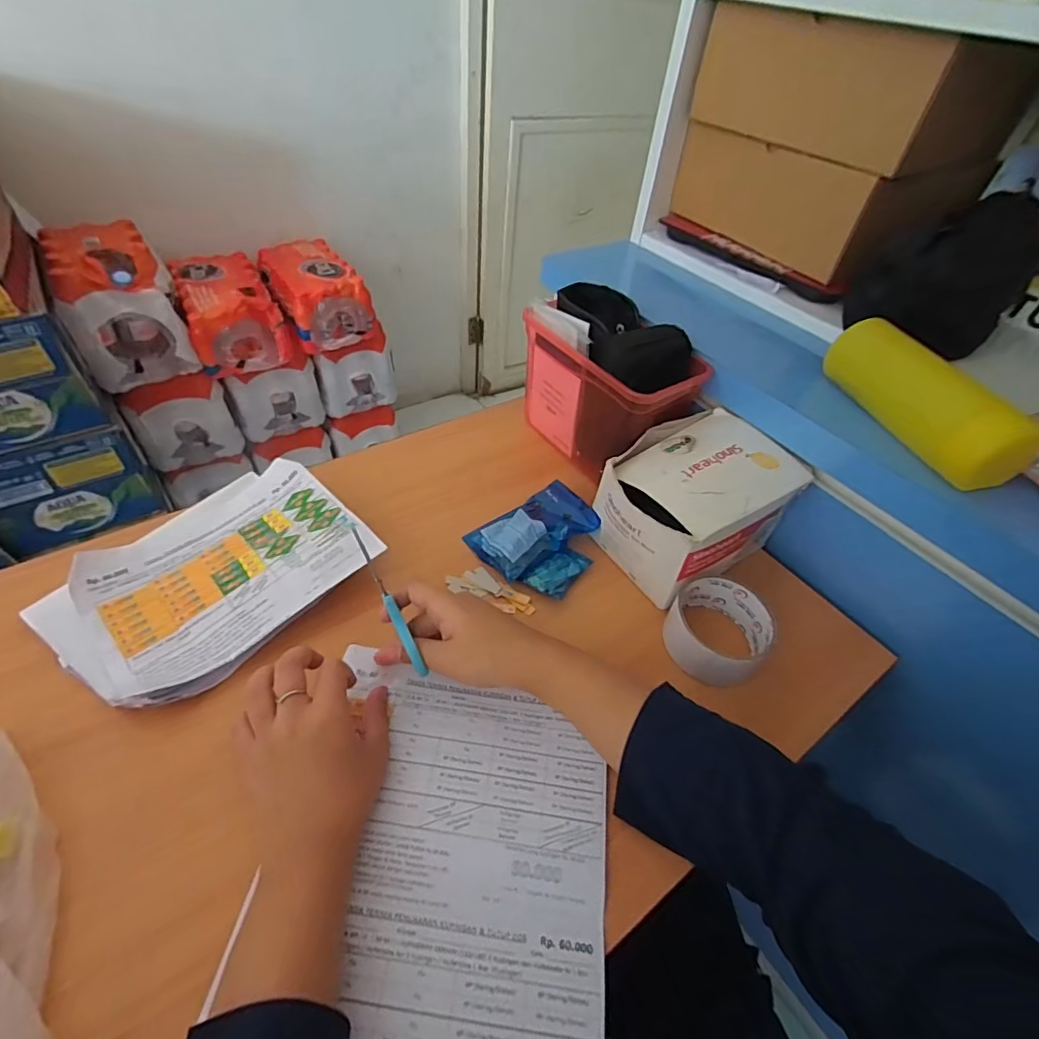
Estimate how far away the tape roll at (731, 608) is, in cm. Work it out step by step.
Edge pixels: (662, 631), (775, 631)
Physical size ≈ 9.6 cm
Size in pixels = 775 − 662 = 113 px
Focal length ≈ 520 px
Depth = focal length × physical size ÷ size in pixels = 520 × 9.6 ÷ 113 = 44.2 cm
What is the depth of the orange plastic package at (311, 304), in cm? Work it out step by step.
Edge pixels: (290, 242), (353, 345)
Physical size ≈ 29.8 cm
Size in pixels = √((353 − 290)² + (345 − 242)²) = 121 px
Depth = focal length × physical size ÷ size in pixels = 520 × 29.8 ÷ 121 = 128.1 cm
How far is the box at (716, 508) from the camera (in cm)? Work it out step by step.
Edge pixels: (609, 558), (770, 438)
Physical size ≈ 19.2 cm
Size in pixels = √((770 − 609)² + (558 − 438)²) = 201 px
Depth = focal length × physical size ÷ size in pixels = 520 × 19.2 ÷ 201 = 49.7 cm
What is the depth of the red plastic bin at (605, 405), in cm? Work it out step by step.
Edge pixels: (523, 321), (711, 376)
Physical size ≈ 22.4 cm
Size in pixels = √((711 − 523)² + (376 − 321)²) = 196 px
Depth = focal length × physical size ÷ size in pixels = 520 × 22.4 ÷ 196 = 59.4 cm
